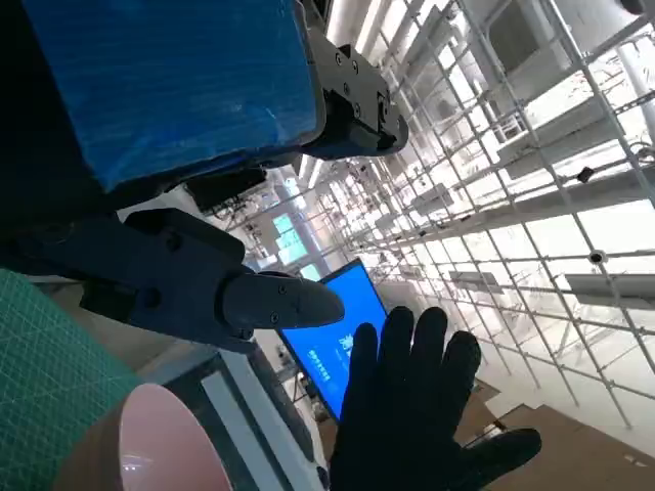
How far into the scene is pixel (x=249, y=389), counting from the camera?
=> About 109.1 cm
Check if pixel (x=31, y=474) is closer to camera than pixel (x=34, y=366). (Y/N)
=> Y
Can you tell how far pixel (x=112, y=451) is from the camera?
=> About 24.5 cm
I'd like to know which is nearer the camera: pixel (x=350, y=275) or pixel (x=74, y=384).
=> Pixel (x=74, y=384)
What's the distance to pixel (x=258, y=455) from the camera position?
=> About 107.4 cm
Find the real distance, not the image one, between pixel (x=249, y=389) and pixel (x=31, y=474).
=> About 81.3 cm
